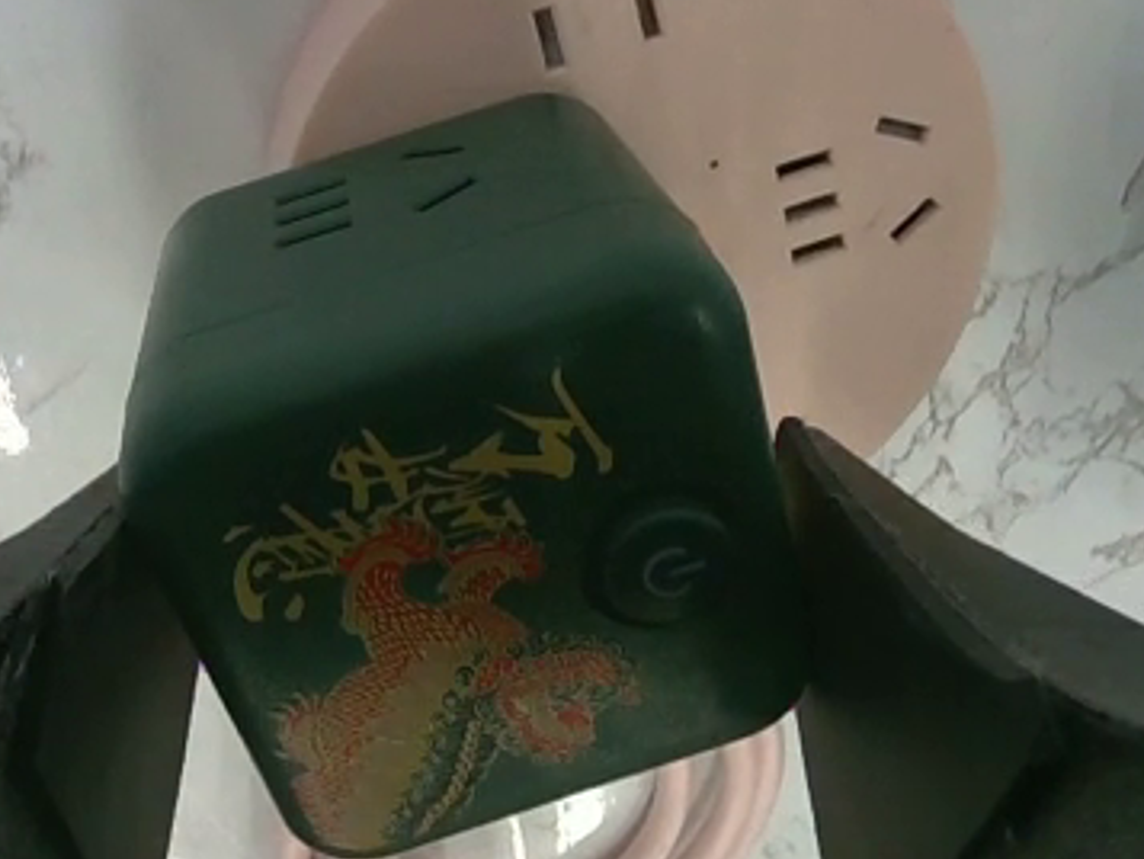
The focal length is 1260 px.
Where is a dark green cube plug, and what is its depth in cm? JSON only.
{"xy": [453, 508], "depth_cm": 10.9}
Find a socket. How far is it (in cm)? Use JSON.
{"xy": [754, 36], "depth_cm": 15.9}
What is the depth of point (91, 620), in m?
0.10
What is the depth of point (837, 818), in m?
0.12
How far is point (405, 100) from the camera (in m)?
0.15
